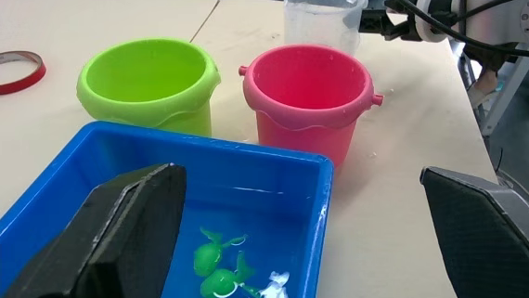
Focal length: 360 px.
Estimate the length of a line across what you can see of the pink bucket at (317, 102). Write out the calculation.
Real size ≈ 10.2 cm
Opposite edges: (244, 80), (359, 115)
Apparent size = √((359 - 244)² + (115 - 80)²) = 120 px
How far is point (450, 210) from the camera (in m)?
0.087
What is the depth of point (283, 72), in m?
0.358
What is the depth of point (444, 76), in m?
0.523
